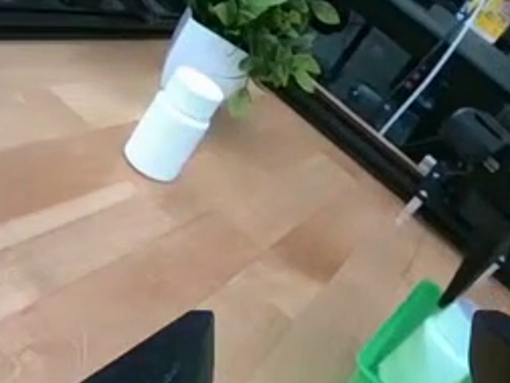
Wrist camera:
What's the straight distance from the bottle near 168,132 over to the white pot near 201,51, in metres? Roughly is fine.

Roughly 0.14 m.

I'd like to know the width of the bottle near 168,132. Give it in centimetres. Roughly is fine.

Roughly 4 cm.

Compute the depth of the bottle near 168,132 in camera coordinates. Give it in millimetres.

Roughly 442 mm.

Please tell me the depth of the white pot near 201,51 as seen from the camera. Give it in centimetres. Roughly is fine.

Roughly 56 cm.

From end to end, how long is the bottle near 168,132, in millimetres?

Roughly 78 mm.

